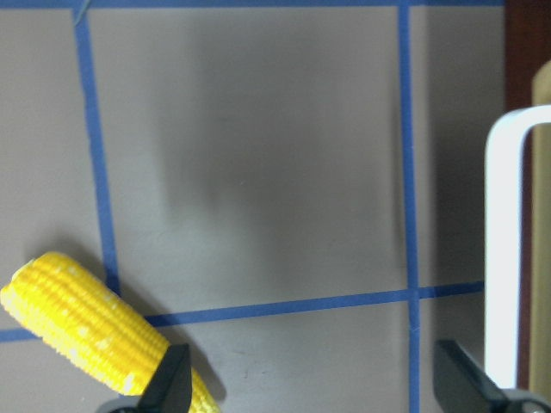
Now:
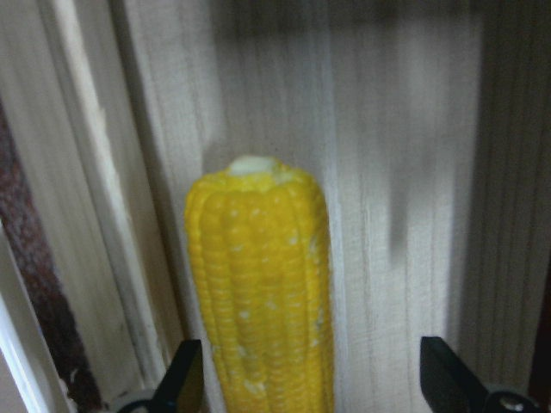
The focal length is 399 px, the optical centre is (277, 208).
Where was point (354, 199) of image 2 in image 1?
out of view
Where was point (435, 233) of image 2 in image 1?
out of view
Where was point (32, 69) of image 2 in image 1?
out of view
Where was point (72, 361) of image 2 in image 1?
out of view
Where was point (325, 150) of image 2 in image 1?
out of view
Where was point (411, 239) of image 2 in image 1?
out of view
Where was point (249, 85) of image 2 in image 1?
out of view
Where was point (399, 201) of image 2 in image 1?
out of view
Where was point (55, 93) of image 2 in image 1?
out of view
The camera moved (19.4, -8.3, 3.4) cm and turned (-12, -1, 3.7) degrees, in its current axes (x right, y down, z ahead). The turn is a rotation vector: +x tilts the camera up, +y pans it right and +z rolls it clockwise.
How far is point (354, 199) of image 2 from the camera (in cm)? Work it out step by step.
Same point in image 1: out of view, so can't triangulate
Estimated depth ≈ 17.9 cm
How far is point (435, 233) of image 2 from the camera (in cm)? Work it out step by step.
Same point in image 1: out of view, so can't triangulate
Estimated depth ≈ 18.8 cm
